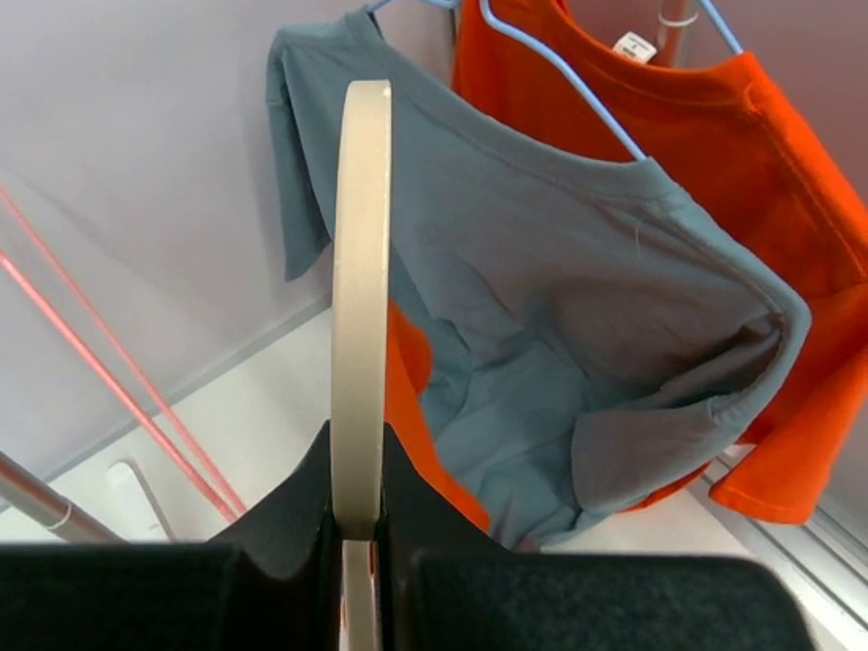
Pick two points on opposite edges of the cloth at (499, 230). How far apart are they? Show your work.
Physical size ≈ 35.7 cm
Edge pixels: (336, 24), (689, 470)
Size in pixels = √((689 - 336)² + (470 - 24)²) = 569 px
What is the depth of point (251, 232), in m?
0.67
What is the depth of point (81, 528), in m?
0.43
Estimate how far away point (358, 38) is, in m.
0.37
